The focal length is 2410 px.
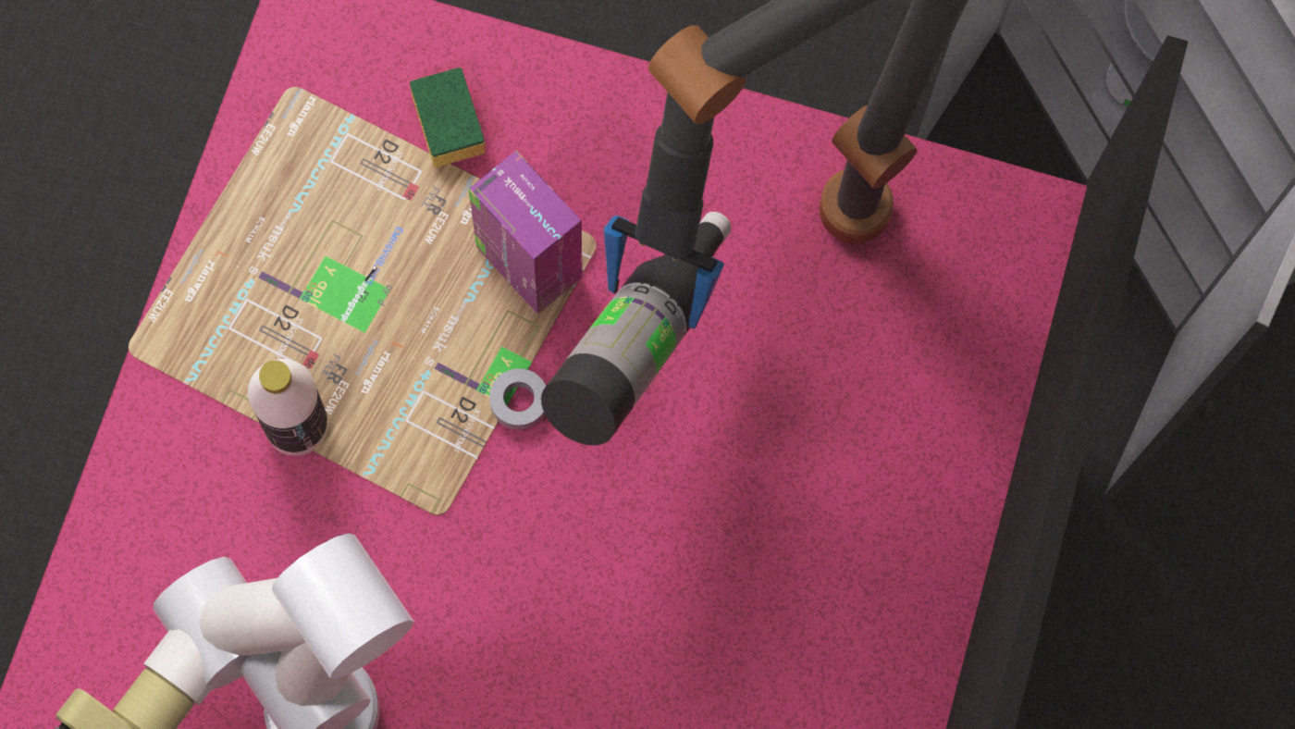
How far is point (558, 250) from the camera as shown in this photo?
237.8 cm

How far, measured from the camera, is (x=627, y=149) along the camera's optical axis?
2568mm

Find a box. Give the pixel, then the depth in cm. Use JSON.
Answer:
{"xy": [526, 231], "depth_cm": 235.1}

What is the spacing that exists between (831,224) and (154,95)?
1286 mm

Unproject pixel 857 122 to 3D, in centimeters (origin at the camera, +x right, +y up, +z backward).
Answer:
(20.5, 23.6, -235.1)

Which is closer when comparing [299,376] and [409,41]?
[299,376]

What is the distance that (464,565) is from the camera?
243.5cm

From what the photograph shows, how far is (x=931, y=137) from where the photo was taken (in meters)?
3.424

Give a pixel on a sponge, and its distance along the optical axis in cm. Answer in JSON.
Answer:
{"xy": [448, 117], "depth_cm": 253.1}

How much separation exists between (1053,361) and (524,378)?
0.534 m

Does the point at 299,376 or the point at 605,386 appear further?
the point at 299,376

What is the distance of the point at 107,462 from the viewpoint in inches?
96.72

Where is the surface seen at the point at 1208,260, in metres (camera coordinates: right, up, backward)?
(0.746, 0.138, -3.202)

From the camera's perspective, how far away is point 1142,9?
2966 mm

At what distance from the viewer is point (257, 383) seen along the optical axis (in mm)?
2327

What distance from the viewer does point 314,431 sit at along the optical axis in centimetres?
241.1

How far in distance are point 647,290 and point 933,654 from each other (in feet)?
1.608

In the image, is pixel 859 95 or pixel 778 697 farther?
pixel 859 95

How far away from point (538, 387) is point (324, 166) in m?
0.338
